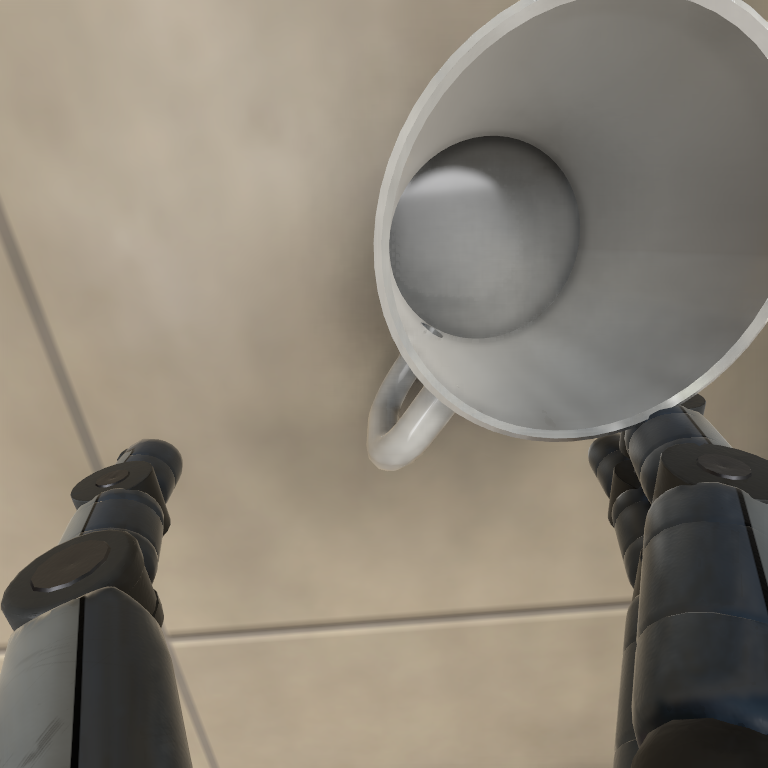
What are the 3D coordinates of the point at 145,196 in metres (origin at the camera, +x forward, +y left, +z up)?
(0.155, 0.094, 0.074)

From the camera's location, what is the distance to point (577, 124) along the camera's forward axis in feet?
0.385

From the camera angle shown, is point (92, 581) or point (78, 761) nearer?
point (78, 761)

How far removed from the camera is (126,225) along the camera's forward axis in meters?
0.158

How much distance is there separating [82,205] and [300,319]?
0.311 feet

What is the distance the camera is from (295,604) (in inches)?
9.03

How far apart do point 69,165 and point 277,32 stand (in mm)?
93

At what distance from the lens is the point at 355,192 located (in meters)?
0.155

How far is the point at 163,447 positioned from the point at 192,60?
0.448 ft

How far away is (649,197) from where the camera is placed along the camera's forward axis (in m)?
0.114

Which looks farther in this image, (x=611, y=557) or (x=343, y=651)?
(x=343, y=651)

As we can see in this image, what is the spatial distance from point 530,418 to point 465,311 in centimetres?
7.9

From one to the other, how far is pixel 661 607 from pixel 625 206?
122 millimetres

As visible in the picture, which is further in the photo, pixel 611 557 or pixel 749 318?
pixel 611 557

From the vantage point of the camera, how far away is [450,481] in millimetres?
201

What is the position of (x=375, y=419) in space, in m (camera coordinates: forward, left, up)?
(0.134, 0.003, -0.012)

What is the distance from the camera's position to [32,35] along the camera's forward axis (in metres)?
0.137

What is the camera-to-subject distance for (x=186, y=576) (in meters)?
0.221

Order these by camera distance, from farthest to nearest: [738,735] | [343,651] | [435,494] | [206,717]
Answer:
[206,717]
[343,651]
[435,494]
[738,735]

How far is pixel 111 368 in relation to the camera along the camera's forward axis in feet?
0.587

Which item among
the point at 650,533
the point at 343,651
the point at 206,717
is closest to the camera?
the point at 650,533

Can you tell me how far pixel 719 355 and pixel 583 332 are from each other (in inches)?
1.90

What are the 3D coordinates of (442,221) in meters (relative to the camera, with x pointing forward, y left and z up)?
(0.153, -0.023, 0.064)
